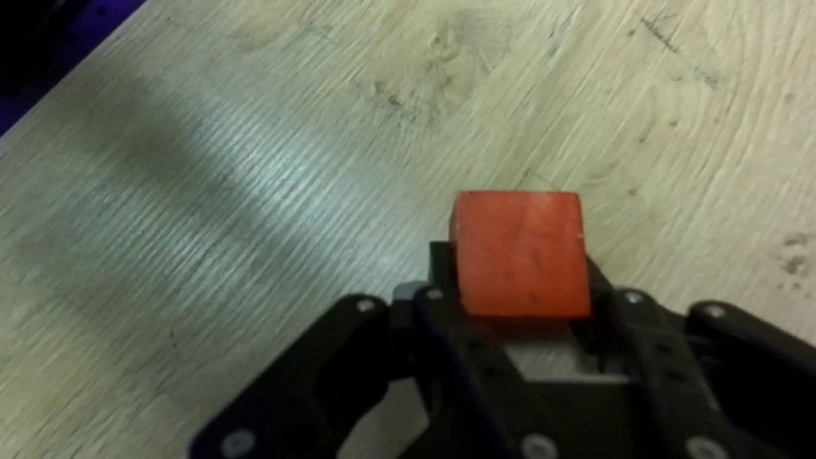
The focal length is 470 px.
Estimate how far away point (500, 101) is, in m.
0.213
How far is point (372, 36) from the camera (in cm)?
22.5
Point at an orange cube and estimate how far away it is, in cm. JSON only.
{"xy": [523, 254], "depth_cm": 14.1}
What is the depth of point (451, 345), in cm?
9.6
